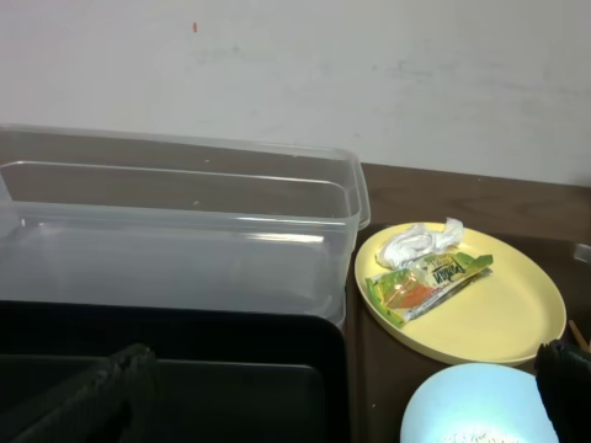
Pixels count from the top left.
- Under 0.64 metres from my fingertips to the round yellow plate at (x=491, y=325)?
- yes
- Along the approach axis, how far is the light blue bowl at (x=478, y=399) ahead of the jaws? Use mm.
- 106 millimetres
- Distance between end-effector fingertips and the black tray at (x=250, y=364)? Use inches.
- 8.3 inches
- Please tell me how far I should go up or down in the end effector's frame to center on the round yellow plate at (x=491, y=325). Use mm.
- 156 millimetres down
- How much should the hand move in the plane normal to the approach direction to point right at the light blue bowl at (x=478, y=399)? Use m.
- 0.084 metres to the right / 0.138 metres down
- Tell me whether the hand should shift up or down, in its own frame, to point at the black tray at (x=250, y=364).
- down
